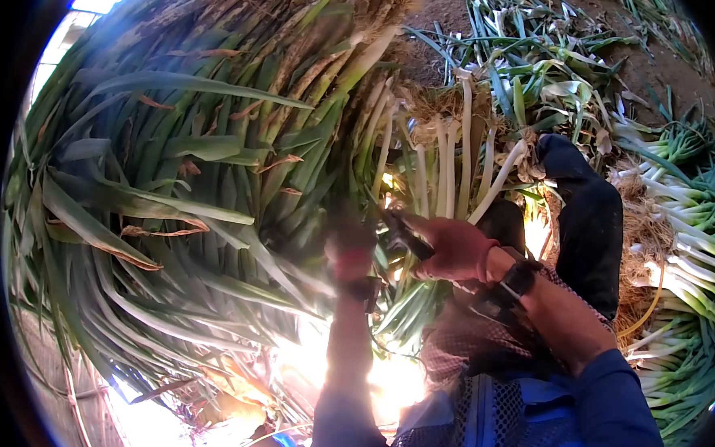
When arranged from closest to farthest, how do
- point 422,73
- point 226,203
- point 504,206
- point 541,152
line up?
point 226,203 → point 504,206 → point 541,152 → point 422,73

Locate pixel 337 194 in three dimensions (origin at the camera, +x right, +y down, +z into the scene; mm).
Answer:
(-42, -59, 506)

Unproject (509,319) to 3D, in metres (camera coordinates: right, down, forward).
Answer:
(0.199, 0.128, 0.265)

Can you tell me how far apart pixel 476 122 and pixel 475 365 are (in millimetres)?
480

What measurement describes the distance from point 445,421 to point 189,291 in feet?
1.32

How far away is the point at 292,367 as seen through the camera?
1.25 m

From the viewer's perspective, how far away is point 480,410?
0.17 m

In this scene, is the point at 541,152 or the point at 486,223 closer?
the point at 486,223

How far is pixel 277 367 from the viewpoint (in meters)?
1.24

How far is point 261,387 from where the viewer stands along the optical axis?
121.1 centimetres

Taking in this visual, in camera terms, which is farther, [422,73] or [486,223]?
[422,73]

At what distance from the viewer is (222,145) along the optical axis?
1.031 feet

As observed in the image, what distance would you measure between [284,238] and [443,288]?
344 mm

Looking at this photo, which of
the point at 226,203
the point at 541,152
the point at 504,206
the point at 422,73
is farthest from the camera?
the point at 422,73

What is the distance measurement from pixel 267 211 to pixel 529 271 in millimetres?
446

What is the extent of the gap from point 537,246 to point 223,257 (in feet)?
2.76

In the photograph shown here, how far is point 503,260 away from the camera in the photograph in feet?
0.91

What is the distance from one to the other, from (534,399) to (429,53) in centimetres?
109.4

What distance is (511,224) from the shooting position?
0.40m

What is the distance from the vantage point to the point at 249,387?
1168mm

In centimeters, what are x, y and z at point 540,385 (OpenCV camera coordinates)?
(22.5, 20.4, 19.6)

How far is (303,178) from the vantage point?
445mm

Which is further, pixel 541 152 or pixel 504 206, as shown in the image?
pixel 541 152
